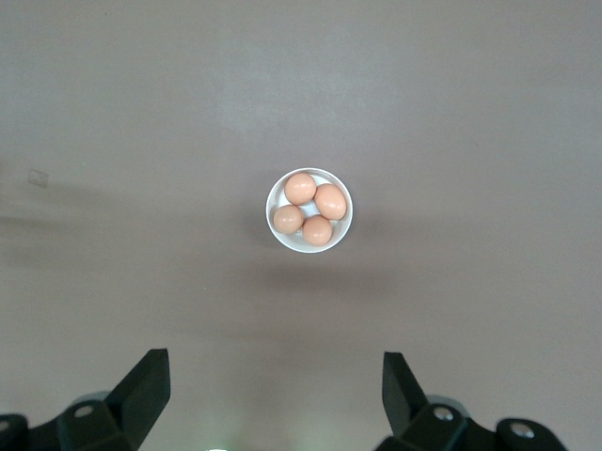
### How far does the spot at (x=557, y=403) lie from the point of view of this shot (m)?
0.608

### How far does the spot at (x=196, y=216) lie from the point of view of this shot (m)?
0.558

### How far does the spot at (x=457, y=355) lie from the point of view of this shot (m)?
0.595

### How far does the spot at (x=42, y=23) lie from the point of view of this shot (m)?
0.506

